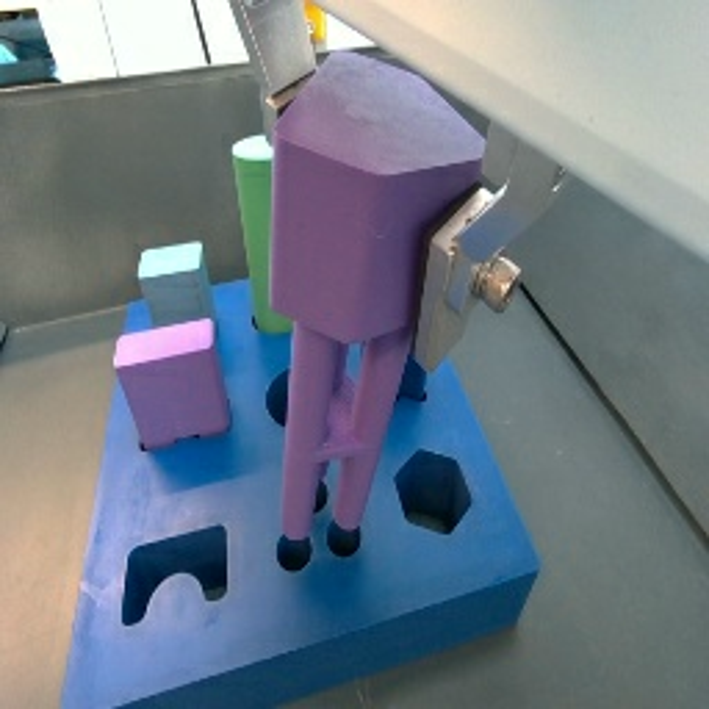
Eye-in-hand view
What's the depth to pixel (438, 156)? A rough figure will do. 12 cm
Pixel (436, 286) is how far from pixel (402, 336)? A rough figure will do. 3 cm
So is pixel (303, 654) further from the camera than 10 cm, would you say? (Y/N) Y
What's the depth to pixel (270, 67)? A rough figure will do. 13 cm
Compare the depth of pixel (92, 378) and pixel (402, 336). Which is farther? Pixel (92, 378)
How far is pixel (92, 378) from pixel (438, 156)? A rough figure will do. 35 cm
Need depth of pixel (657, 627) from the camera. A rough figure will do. 25 cm
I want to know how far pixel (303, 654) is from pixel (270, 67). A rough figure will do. 19 cm
